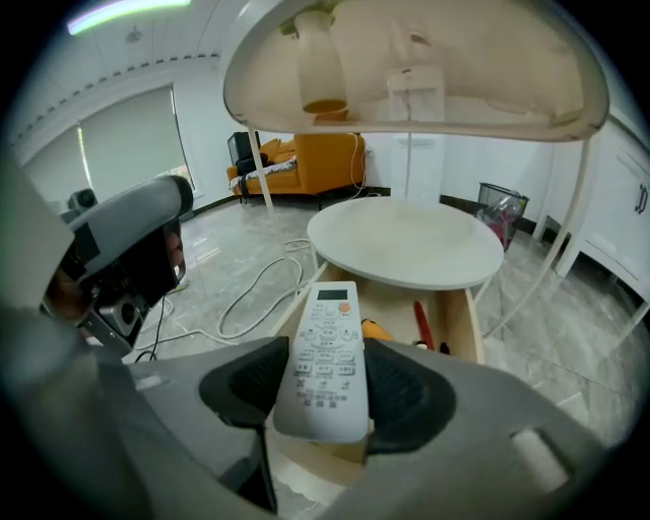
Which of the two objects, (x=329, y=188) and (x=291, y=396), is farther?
(x=329, y=188)

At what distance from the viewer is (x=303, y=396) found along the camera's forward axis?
0.07 meters

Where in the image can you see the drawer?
(469,320)

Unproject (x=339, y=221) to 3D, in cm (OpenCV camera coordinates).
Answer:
(3.1, -9.0, 35.3)

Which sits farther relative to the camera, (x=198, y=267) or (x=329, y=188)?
(x=329, y=188)

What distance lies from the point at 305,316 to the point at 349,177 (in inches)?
50.66

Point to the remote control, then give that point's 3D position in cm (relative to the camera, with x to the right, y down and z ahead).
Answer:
[323, 355], at (-0.2, 6.2, 8.9)

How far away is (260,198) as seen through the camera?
6.808 feet

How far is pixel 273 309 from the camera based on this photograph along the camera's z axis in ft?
1.32

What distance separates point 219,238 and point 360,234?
1.08 metres

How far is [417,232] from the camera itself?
0.28 meters

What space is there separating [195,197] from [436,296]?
3430mm

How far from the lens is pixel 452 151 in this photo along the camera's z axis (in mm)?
736

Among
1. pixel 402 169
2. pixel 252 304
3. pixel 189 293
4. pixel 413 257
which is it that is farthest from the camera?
pixel 402 169

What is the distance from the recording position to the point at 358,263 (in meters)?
0.21

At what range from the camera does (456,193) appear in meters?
0.86

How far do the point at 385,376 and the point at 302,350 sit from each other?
0.05m

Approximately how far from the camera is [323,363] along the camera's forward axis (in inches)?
3.33

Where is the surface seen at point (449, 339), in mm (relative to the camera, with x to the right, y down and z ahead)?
(209, 135, 201)
